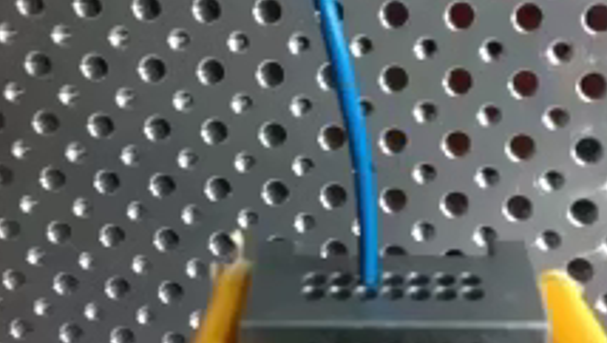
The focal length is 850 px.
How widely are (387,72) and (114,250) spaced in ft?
0.387

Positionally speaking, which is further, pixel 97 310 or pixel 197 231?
pixel 97 310

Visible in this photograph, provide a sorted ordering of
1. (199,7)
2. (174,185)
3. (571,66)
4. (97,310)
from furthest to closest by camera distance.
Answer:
1. (97,310)
2. (174,185)
3. (199,7)
4. (571,66)

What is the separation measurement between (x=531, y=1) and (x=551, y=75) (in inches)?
0.90

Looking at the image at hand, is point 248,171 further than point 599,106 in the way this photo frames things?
Yes

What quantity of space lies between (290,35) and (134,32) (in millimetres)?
52

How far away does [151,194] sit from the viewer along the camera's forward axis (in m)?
0.300

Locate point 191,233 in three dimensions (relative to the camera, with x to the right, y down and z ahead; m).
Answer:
(-0.039, 0.022, 0.300)

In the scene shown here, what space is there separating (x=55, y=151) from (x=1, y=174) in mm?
27

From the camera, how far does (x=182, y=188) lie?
29.6cm

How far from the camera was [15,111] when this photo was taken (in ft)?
0.996

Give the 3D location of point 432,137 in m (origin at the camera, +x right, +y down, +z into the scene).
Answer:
(0.041, -0.011, 0.267)

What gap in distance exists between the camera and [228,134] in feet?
0.948

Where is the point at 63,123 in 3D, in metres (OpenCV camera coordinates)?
(-0.081, -0.016, 0.300)

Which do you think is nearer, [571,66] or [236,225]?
[571,66]

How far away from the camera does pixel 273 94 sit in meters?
0.277

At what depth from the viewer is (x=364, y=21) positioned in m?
0.262

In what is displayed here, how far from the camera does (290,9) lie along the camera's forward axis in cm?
26.7

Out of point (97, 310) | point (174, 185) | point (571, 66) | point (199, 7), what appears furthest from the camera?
point (97, 310)

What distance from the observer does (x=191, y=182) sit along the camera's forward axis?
0.294 metres

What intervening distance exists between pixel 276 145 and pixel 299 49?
3.3cm

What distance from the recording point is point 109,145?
11.73 inches

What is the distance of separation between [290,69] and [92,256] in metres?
0.106
